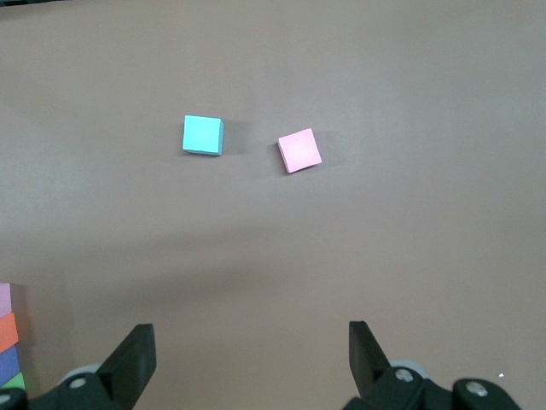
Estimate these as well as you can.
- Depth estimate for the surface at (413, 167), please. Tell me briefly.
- The surface at (413, 167) is at a depth of 25.1 inches.
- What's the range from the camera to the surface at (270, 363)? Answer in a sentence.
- The surface at (270, 363) appears at a camera distance of 26.0 inches.
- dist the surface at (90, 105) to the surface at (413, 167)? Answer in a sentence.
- The surface at (90, 105) and the surface at (413, 167) are 24.7 inches apart.
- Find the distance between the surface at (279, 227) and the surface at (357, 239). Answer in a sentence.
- The surface at (357, 239) lies at a distance from the surface at (279, 227) of about 6.1 inches.
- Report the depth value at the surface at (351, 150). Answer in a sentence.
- Measured from the camera, the surface at (351, 150) is 24.9 inches away.
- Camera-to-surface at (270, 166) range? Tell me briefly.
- The depth at the surface at (270, 166) is 24.9 inches.
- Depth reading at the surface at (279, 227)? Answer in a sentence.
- Measured from the camera, the surface at (279, 227) is 25.2 inches away.
